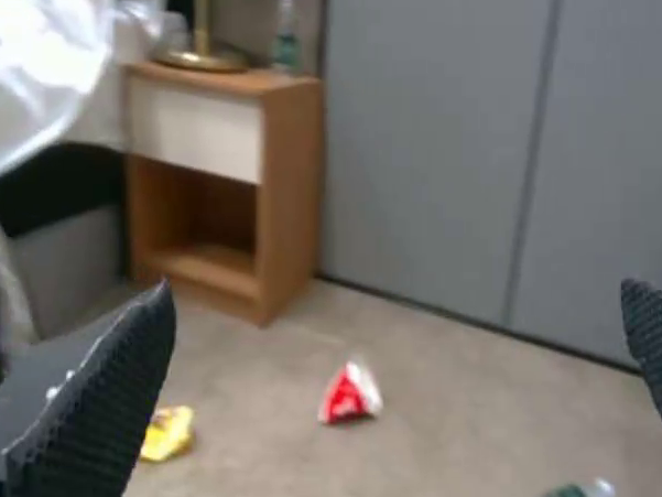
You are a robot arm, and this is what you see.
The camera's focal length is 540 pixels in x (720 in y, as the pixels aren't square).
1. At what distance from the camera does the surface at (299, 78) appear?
About 1380 millimetres.
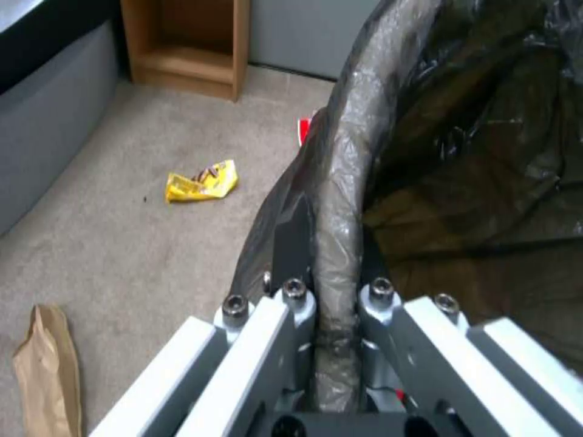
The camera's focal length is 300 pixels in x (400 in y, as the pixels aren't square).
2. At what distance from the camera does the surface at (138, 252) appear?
About 641 millimetres.
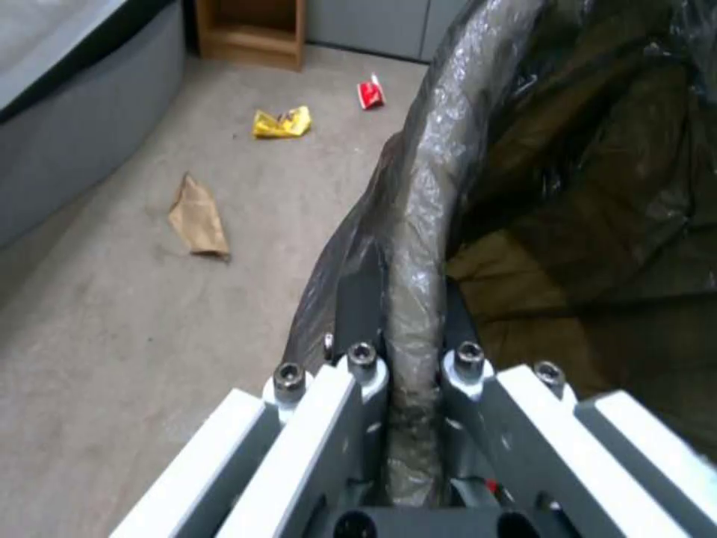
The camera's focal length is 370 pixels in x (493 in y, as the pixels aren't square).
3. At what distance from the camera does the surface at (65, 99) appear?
About 720 millimetres.
